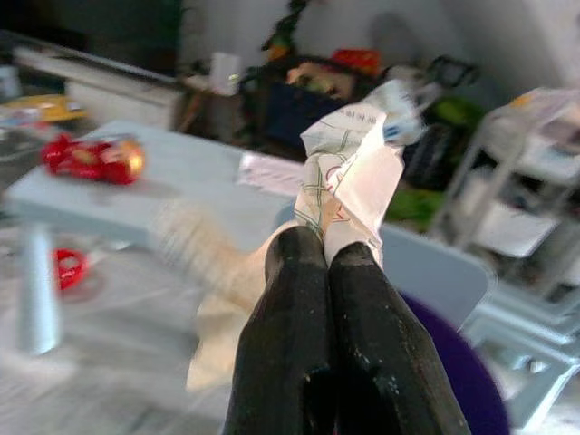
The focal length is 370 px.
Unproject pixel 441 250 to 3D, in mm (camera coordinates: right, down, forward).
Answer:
(250, 57, 623)

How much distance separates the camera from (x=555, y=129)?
4.012ft

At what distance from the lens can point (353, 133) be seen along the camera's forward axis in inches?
4.88

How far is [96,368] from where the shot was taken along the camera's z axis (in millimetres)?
935

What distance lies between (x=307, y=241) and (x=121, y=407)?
3.279ft

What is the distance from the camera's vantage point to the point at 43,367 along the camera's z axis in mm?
907

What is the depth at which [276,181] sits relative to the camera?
105.5 cm

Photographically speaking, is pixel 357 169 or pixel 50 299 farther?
pixel 50 299

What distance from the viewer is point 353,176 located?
4.48 inches

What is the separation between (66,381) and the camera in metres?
0.895

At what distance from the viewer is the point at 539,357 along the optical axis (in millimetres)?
1036

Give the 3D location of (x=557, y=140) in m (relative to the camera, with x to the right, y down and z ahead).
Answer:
(0.896, -0.261, 1.251)

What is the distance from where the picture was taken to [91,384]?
0.901 metres

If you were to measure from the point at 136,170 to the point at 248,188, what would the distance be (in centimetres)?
28.0

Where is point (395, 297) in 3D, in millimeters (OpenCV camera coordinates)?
(19, 15, 69)

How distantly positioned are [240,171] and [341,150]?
944mm

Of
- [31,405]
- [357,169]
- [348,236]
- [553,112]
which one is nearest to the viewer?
[348,236]

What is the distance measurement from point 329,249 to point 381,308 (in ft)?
0.088

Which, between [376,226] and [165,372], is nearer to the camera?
[376,226]

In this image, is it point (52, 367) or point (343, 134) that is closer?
point (343, 134)

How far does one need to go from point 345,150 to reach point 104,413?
3.262 feet

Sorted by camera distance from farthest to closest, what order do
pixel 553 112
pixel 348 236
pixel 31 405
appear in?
pixel 553 112, pixel 31 405, pixel 348 236

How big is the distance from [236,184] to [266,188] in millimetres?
83
